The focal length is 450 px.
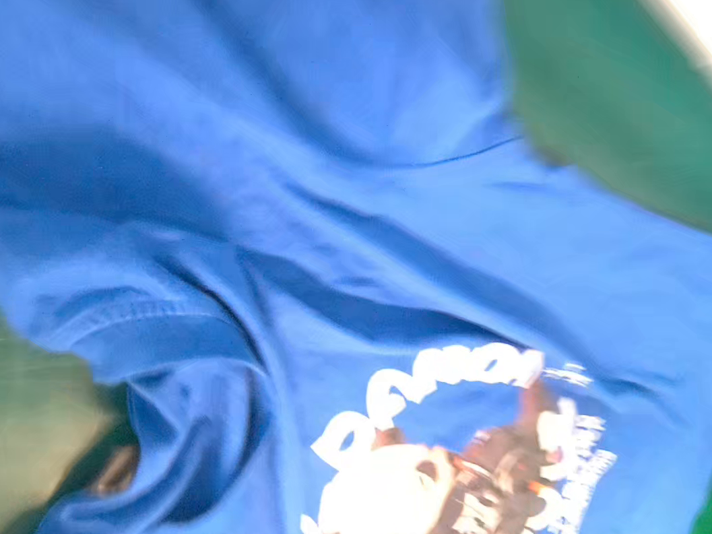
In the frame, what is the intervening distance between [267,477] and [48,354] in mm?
99

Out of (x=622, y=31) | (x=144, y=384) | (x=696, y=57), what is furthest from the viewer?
(x=696, y=57)

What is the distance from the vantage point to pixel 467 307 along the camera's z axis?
0.784 feet

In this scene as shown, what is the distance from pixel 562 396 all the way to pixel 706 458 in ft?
0.891

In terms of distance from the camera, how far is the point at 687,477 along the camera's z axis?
15.59 inches

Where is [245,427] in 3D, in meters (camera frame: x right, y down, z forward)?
(-0.046, 0.067, 0.207)

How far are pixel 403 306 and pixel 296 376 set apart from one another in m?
0.059

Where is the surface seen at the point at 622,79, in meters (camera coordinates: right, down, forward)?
(0.158, -0.104, 0.249)

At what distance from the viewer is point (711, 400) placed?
15.14 inches

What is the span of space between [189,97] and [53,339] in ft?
0.295

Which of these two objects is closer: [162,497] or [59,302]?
[59,302]

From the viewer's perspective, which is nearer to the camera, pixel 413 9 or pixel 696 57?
pixel 413 9

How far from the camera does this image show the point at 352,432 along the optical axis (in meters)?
0.229

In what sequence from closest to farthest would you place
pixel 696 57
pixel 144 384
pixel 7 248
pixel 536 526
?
1. pixel 7 248
2. pixel 144 384
3. pixel 696 57
4. pixel 536 526

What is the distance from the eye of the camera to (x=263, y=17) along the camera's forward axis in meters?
0.175

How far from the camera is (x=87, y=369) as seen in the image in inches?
7.06

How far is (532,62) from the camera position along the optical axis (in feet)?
0.728

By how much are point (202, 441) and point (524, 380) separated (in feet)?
0.604

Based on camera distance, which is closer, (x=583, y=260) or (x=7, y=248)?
(x=7, y=248)

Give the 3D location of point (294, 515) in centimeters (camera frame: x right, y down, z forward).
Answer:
(-2.8, 11.5, 22.6)

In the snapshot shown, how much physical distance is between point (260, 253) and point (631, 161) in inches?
9.19

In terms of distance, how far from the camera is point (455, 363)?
0.246 metres

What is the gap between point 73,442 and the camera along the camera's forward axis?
183mm
